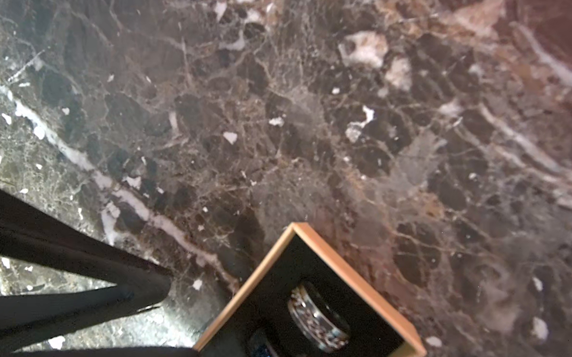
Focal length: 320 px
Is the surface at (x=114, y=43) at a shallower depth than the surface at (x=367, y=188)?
No

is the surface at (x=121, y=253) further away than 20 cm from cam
No

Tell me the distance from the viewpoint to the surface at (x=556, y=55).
11.2 cm

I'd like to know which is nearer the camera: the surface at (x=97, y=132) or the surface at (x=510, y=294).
The surface at (x=510, y=294)

